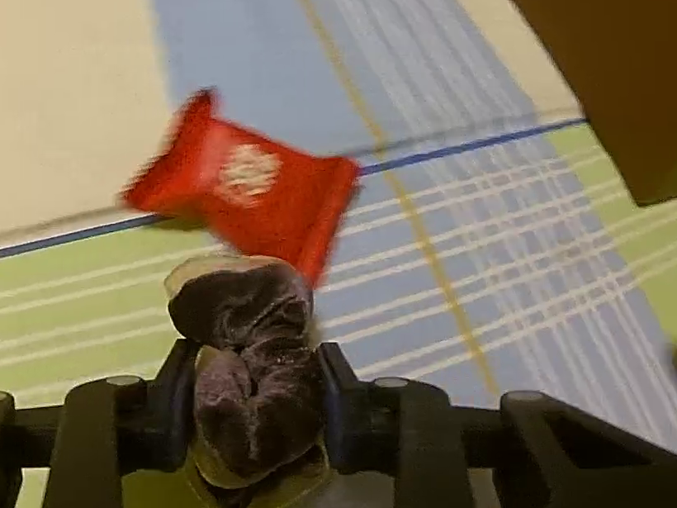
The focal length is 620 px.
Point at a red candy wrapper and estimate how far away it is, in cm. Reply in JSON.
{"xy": [277, 201], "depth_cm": 18.8}
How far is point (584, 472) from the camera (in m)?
0.066
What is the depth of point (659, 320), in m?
0.190
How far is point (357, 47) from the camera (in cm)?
25.3
